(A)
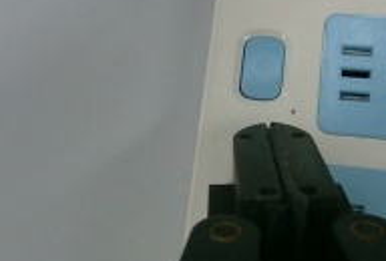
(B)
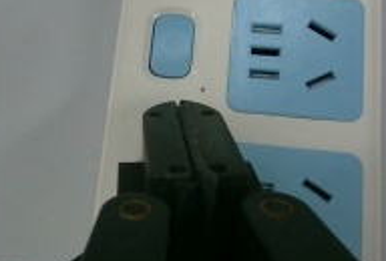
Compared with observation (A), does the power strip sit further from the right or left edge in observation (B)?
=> right
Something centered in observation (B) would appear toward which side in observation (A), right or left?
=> right
